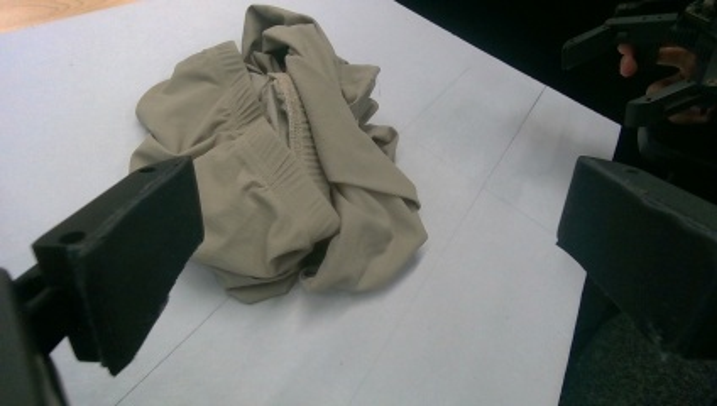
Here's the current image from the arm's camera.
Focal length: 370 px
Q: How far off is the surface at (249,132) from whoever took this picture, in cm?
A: about 23.3 cm
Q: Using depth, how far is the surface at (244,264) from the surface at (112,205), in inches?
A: about 5.7 in
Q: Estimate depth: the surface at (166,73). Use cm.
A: about 31.8 cm
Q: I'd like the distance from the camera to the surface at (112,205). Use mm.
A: about 65 mm
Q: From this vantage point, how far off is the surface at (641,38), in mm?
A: about 315 mm
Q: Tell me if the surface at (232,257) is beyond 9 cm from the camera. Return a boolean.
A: true
